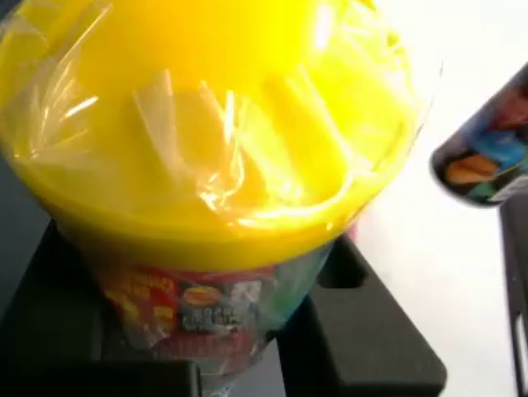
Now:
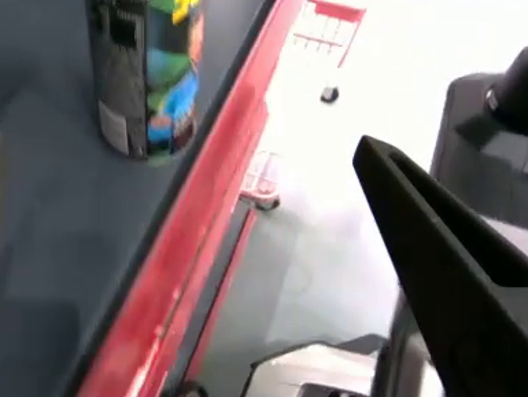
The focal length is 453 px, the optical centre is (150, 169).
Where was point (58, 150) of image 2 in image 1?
out of view
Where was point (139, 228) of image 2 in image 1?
out of view
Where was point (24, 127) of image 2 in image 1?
out of view
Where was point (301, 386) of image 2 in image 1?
out of view
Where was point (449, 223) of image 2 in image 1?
on the gripper
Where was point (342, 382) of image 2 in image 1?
out of view
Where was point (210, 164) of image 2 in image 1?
out of view
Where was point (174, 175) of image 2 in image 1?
out of view
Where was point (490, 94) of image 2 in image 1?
out of view
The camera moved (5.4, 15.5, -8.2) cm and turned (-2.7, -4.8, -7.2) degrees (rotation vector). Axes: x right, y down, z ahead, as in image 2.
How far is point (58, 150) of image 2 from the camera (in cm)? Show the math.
Same point in image 1: out of view, so can't triangulate
Depth ≈ 30.7 cm
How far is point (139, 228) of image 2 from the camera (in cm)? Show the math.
Same point in image 1: out of view, so can't triangulate
Depth ≈ 27.0 cm
